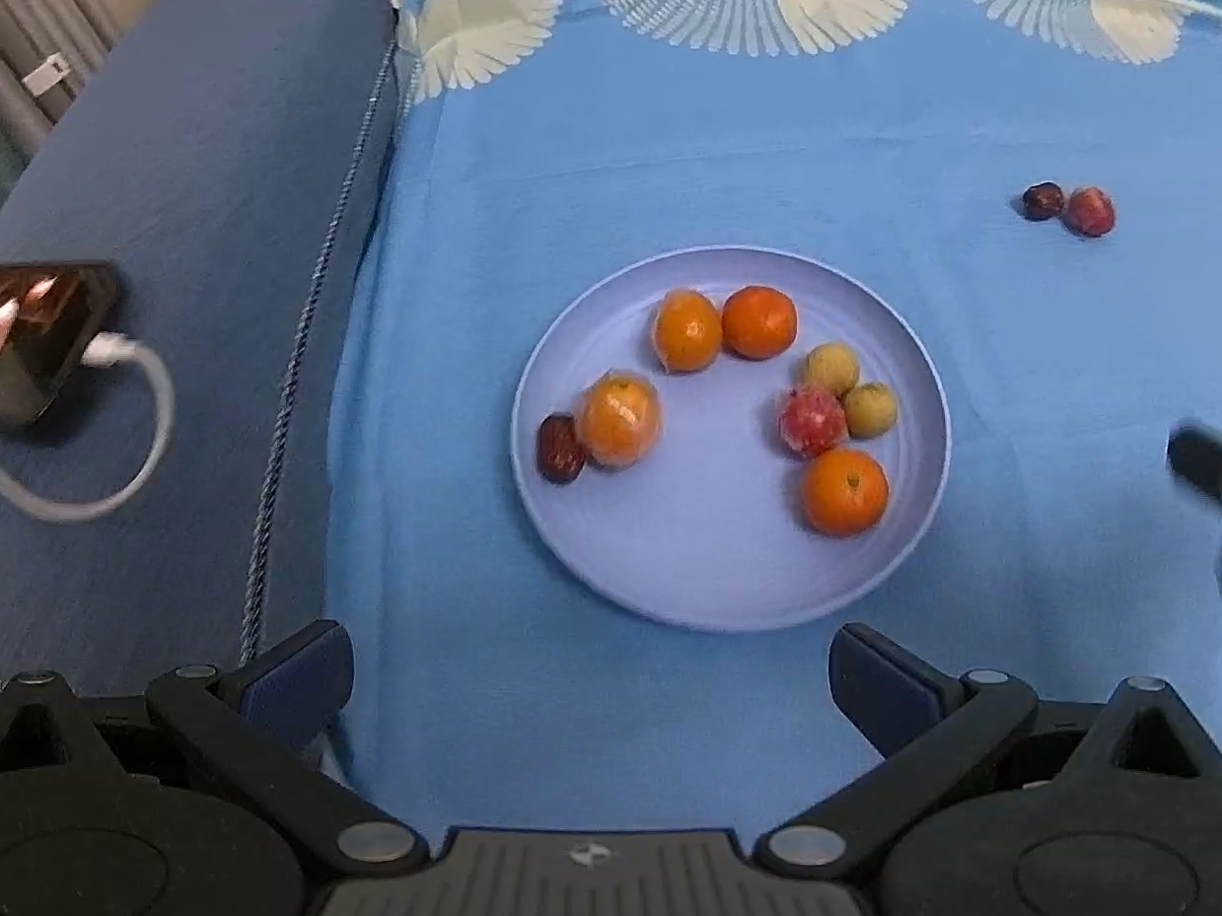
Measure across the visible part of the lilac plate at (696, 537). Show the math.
True span ≈ 19.9 cm
Edge pixels: (511, 438), (950, 438)
Apparent span = 950 - 511 = 439 px
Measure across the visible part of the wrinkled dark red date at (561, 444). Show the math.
True span ≈ 3.1 cm
Edge pixels: (561, 414), (561, 483)
Apparent span = 483 - 414 = 69 px
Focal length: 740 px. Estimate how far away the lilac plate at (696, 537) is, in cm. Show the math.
Depth = focal length × true span / apparent span = 740 × 19.9 / 439 = 33.5 cm
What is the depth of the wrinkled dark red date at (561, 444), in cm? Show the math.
Depth = focal length × true span / apparent span = 740 × 3.1 / 69 = 33.2 cm
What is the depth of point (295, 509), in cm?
32.5
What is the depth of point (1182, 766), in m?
0.064
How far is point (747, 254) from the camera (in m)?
0.364
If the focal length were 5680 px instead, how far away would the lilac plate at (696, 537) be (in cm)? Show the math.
Depth = focal length × true span / apparent span = 5680 × 19.9 / 439 = 257.5 cm
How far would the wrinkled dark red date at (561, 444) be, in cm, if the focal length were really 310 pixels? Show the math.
Depth = focal length × true span / apparent span = 310 × 3.1 / 69 = 13.9 cm
